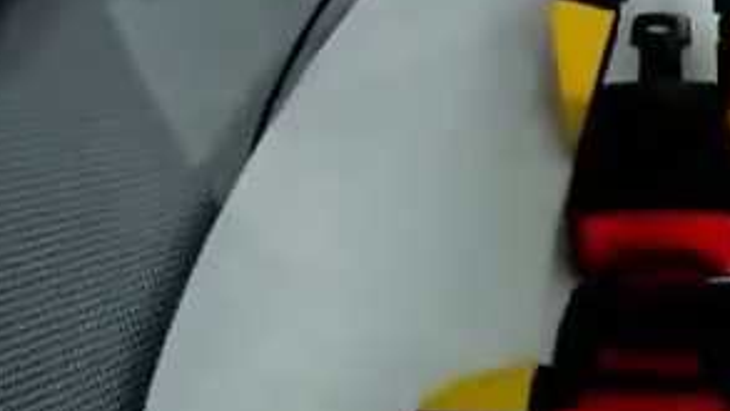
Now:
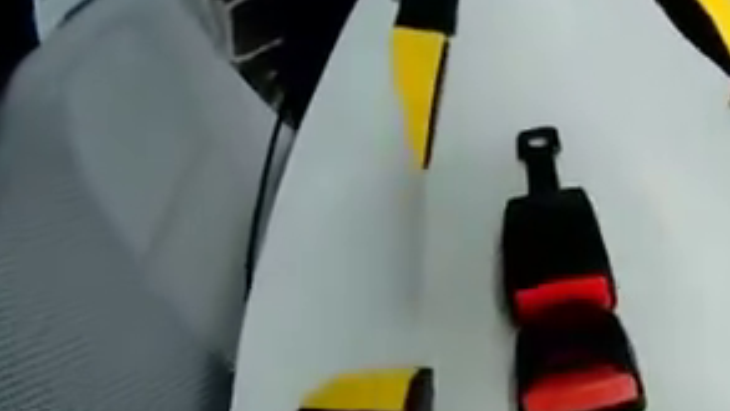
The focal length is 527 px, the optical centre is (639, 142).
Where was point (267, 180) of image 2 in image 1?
[314, 27]
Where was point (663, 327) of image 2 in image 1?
out of view
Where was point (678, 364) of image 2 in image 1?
out of view
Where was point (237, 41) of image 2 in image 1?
out of view
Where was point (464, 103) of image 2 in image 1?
out of view
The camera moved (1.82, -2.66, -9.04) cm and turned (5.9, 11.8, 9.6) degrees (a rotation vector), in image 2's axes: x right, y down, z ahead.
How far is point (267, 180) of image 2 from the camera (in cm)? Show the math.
Same point in image 1: (314, 27)
Lens distortion: too large to triangulate
Estimated depth ≈ 32.3 cm
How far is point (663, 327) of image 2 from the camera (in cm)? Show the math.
Same point in image 1: out of view, so can't triangulate
Estimated depth ≈ 23.4 cm
